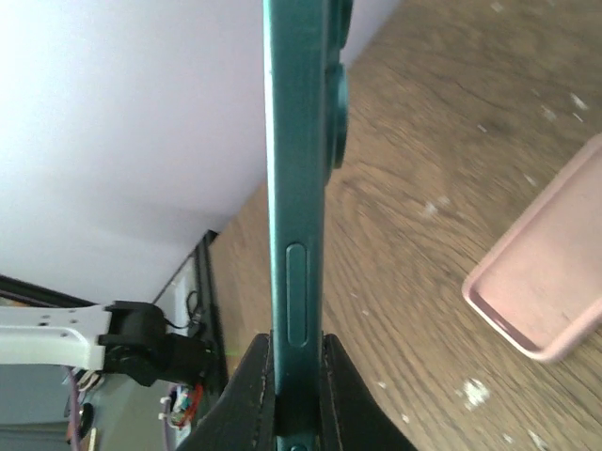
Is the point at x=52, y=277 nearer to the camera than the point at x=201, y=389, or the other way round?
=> the point at x=201, y=389
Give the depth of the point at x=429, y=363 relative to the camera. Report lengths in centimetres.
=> about 28.4 cm
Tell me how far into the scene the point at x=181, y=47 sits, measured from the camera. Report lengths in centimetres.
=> about 58.2 cm
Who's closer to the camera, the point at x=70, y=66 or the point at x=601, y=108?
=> the point at x=601, y=108
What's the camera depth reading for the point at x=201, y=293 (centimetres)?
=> about 64.8 cm
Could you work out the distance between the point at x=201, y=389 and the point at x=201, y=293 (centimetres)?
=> about 19.0 cm
